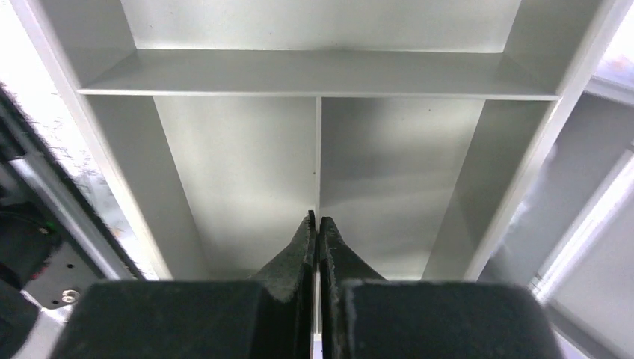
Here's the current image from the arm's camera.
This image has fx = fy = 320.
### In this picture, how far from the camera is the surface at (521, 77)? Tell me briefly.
Measured from the camera, the surface at (521, 77) is 11.6cm away.

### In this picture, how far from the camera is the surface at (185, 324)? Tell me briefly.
Measured from the camera, the surface at (185, 324) is 3.1cm away.

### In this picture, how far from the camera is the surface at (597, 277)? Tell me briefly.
Measured from the camera, the surface at (597, 277) is 35.2cm away.

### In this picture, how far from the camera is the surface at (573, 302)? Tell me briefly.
Measured from the camera, the surface at (573, 302) is 37.4cm away.

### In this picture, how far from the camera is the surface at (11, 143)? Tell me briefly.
Measured from the camera, the surface at (11, 143) is 27.2cm away.

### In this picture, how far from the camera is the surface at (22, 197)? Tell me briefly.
Measured from the camera, the surface at (22, 197) is 28.8cm away.

